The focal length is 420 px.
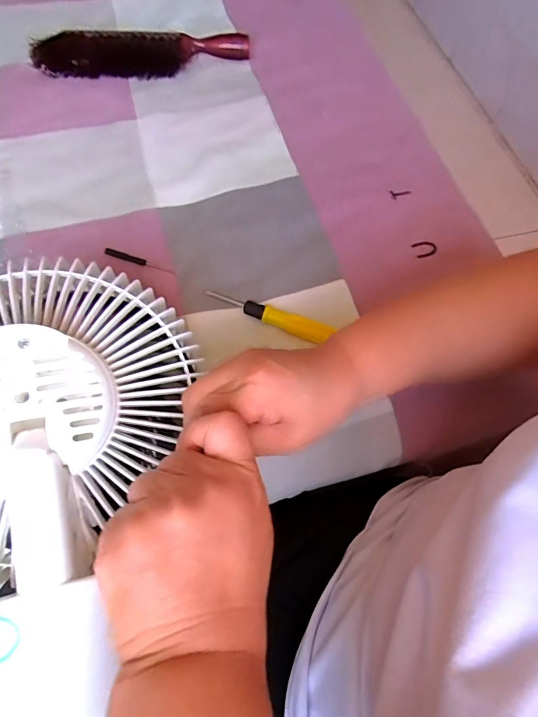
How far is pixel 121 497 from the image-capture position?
0.872 ft

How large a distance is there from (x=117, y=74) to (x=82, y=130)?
0.345 ft

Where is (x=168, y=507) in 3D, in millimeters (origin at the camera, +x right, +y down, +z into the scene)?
(-43, 64, 179)

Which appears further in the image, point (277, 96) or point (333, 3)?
point (333, 3)

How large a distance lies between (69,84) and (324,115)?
1.094 feet

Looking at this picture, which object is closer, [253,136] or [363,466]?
[363,466]

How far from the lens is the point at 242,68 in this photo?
57.2 cm

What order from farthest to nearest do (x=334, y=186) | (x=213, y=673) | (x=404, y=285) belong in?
(x=334, y=186) > (x=404, y=285) > (x=213, y=673)

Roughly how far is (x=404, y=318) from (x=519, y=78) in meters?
1.185

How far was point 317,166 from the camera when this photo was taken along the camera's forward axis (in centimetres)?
49.9

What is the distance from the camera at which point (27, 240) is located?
44.2cm

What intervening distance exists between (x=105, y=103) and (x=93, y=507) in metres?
0.506

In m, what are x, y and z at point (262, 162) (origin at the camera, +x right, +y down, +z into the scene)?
(-0.007, -0.233, 0.498)

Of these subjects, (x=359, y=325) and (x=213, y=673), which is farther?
(x=359, y=325)

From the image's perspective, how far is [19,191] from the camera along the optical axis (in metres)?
0.470

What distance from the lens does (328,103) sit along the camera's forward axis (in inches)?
21.39

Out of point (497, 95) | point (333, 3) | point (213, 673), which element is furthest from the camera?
point (497, 95)

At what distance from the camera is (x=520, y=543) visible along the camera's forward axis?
0.540 ft

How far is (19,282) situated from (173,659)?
0.821ft

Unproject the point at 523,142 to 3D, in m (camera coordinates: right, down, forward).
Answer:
(0.705, -0.598, 1.162)

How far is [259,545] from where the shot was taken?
7.71 inches

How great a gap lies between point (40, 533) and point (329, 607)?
0.650 ft

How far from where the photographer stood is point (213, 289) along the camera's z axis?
425 millimetres
